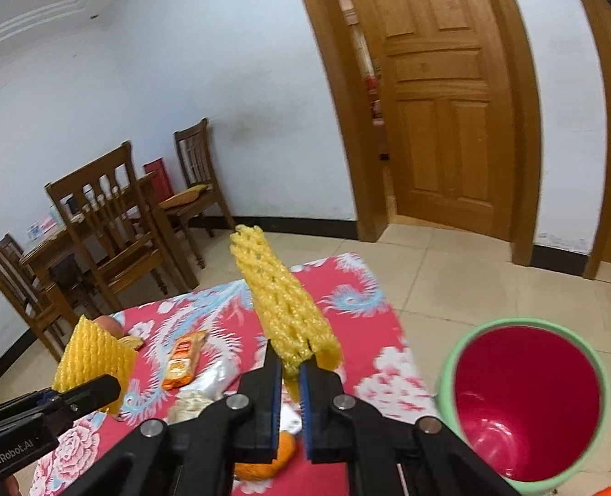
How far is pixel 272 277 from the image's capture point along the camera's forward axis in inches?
4.74

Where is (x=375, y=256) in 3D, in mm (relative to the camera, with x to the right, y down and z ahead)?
(373, 41, 1468)

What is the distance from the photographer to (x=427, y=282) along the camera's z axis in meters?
1.200

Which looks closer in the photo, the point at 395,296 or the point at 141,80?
the point at 395,296

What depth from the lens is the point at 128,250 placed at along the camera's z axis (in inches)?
41.71

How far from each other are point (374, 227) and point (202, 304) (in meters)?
1.265

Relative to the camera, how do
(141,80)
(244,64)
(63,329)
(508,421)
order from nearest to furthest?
(508,421) < (244,64) < (63,329) < (141,80)

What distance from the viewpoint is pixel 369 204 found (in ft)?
4.897

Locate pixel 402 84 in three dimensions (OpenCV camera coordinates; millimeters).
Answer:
(550, -927, 1320)

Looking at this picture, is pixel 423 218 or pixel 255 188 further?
pixel 255 188

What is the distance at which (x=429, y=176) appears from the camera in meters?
1.515

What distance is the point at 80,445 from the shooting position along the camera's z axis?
21.9cm

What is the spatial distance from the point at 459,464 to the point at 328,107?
147.5cm

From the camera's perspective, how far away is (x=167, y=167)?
220.7cm

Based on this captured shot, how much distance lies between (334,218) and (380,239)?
297mm

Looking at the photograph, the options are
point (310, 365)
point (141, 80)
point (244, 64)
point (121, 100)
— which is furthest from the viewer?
point (121, 100)

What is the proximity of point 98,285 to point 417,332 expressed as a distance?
1.352 meters

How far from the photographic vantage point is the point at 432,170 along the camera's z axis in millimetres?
1480

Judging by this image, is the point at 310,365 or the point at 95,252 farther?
the point at 95,252

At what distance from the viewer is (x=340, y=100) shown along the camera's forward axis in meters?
1.233

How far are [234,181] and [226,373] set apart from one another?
1801 millimetres

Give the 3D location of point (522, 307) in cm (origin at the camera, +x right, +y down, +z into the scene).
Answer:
(92.9, 21.7, 91.0)

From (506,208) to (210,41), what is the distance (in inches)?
79.00
